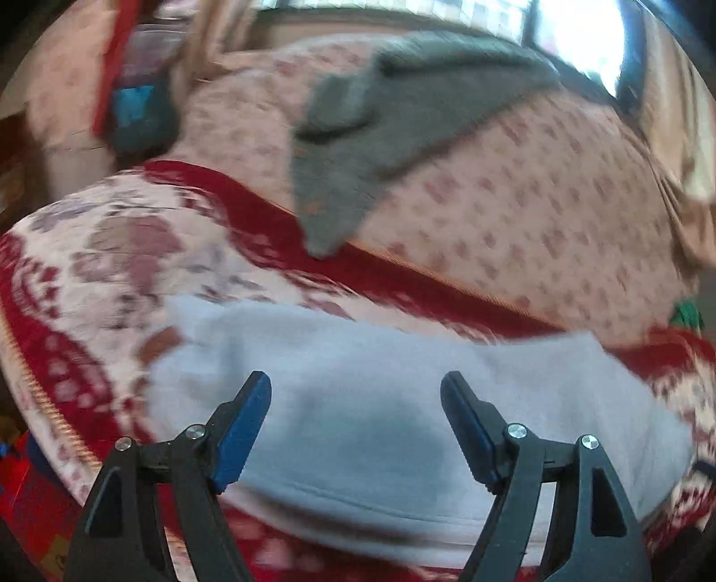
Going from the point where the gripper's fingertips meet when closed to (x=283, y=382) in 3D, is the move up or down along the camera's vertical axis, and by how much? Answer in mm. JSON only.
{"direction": "down", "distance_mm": 30}

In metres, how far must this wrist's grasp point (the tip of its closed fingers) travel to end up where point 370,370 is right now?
0.110

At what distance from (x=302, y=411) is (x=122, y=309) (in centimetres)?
26.2

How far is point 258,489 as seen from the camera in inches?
5.63

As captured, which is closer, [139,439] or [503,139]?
[139,439]

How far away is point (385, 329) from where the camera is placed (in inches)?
10.85

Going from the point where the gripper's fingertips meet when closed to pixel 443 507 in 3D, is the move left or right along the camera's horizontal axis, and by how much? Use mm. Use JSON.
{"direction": "right", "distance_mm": 64}

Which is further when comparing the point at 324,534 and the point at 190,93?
the point at 190,93

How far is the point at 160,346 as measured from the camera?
0.588 feet

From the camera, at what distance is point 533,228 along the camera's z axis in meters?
0.440

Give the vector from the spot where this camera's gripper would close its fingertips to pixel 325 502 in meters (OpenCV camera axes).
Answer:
(-0.020, 0.099, 0.016)

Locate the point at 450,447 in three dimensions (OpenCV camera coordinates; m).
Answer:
(0.078, 0.121, 0.195)

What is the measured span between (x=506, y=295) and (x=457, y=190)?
21.5 centimetres

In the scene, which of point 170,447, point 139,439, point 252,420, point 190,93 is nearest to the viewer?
point 170,447

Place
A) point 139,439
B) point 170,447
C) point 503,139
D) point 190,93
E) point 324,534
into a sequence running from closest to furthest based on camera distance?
point 170,447, point 324,534, point 139,439, point 503,139, point 190,93

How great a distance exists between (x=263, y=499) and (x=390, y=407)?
12.6 cm

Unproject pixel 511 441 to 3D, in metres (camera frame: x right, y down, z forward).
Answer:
(0.045, 0.041, 0.064)

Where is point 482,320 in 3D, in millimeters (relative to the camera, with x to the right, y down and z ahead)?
(219, 34, 442)

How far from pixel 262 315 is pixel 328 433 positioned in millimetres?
113

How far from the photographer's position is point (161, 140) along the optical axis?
607mm

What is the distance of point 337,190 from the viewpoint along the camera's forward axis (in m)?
0.451

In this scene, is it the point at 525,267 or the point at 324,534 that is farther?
the point at 525,267

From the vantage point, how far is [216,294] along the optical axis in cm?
35.8

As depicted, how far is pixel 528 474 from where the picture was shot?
0.164 feet

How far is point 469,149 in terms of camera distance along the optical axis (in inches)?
17.40

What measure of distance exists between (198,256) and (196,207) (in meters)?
0.101

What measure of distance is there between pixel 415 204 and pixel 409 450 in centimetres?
41.0
